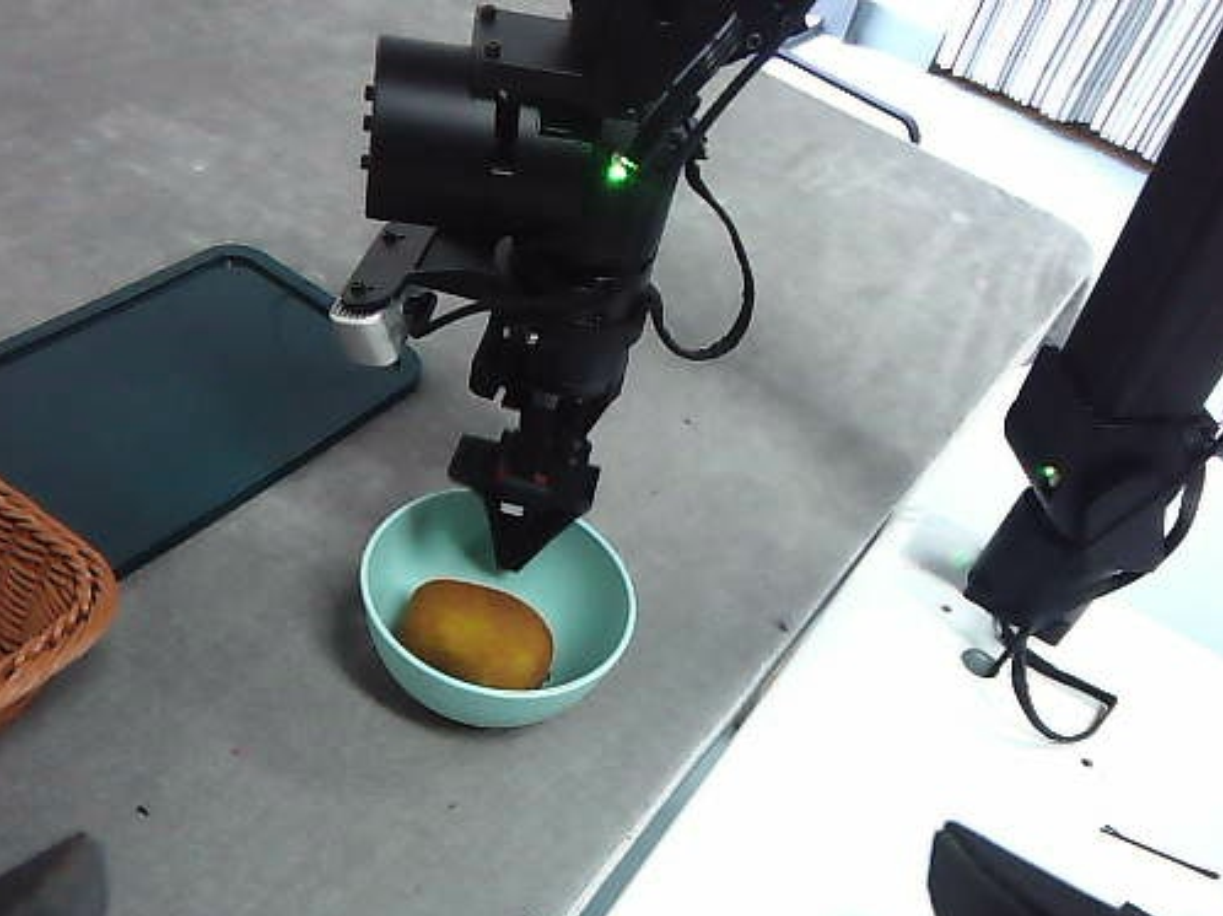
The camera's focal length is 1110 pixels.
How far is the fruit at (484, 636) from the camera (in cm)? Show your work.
Real size: about 6.9 cm
Edges: (404, 610), (551, 659)
Size in the image = sqrt((551 - 404)^2 + (659 - 610)^2) = 155 px
Depth = focal length * real size / size in the image = 1110 * 6.9 / 155 = 49.4 cm
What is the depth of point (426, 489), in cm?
58.9
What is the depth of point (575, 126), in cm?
37.4
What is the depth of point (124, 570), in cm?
51.2
